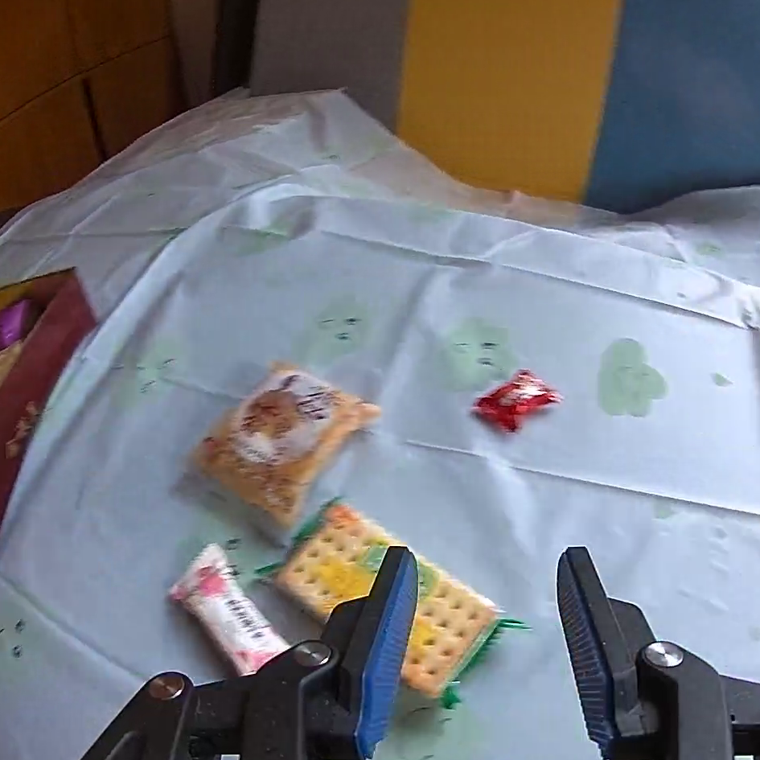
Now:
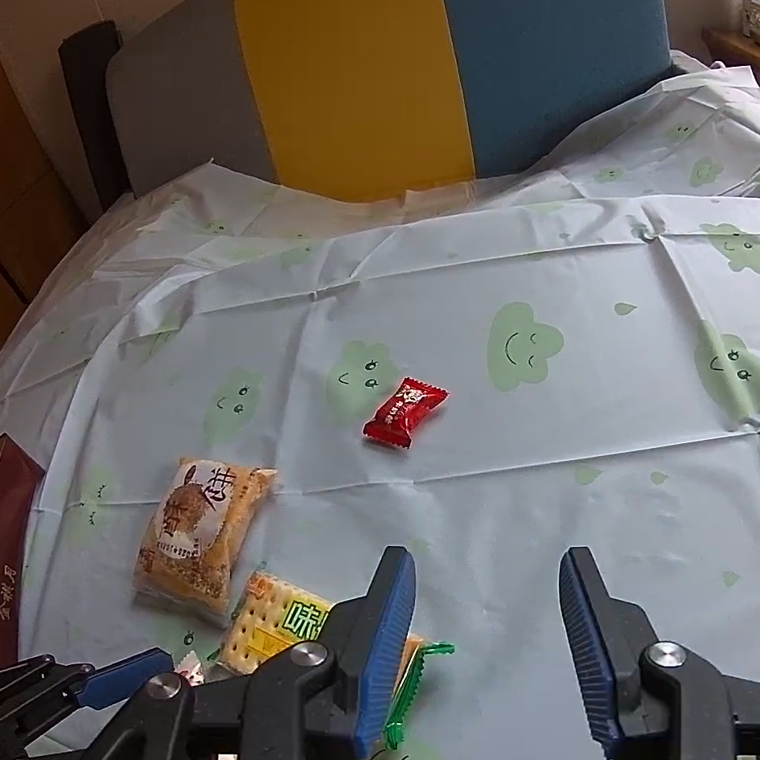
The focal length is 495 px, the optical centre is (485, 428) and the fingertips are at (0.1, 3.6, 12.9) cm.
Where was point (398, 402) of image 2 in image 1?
[514, 389]
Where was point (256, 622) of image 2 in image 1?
[328, 551]
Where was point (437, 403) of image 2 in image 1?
[548, 402]
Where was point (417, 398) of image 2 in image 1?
[532, 392]
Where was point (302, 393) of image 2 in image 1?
[415, 345]
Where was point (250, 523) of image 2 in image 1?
[338, 450]
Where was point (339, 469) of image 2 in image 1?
[440, 429]
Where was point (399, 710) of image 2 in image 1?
[461, 672]
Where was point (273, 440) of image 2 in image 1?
[378, 378]
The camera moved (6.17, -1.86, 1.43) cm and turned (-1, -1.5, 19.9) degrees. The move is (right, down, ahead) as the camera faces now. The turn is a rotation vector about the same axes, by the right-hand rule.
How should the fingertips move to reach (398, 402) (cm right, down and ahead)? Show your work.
Same point in image 1: (514, 389)
Lens distortion: small
Corrected for the turn = (514, 389) rotated by (1, 1.5, -19.9) degrees = (510, 371)
Shift in x = 510 − 398 = 112 px
Pixels from centre = 510 − 485 = 25 px
Depth = (focal length × move right − pixels from centre × move ahead) ÷ shift = (495 × 6.17 − 25 × 1.43) ÷ 112 = (3054.15 − 35.75) ÷ 112 = 3018.4 ÷ 112 = 26.9 cm
Right of the camera = (x − centre x) × depth ÷ focal length = (398 − 485) × 26.9 ÷ 495 = -4.7 cm
Down from the camera = (y − centre y) × depth ÷ focal length = (402 − 428) × 26.9 ÷ 495 = -1.4 cm
From the fingertips = (right, down, depth) − fingertips = (-4.7, -1.4, 26.9) − (0.1, 3.6, 12.9) = (-4.8, -5.0, 14.0) cm
Between the fingers? no
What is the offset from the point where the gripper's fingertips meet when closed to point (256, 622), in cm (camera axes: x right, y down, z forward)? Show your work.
Same point in image 1: (328, 551)
Lens distortion: too large to triangulate
Depth ≈ 19.2 cm
Right of the camera ≈ -10.2 cm
Down from the camera ≈ 8.6 cm
From the fingertips = (right, down, depth) − fingertips = (-10.2, 8.6, 19.2) − (0.1, 3.6, 12.9) = (-10.3, 5.0, 6.3) cm
Between the fingers? no
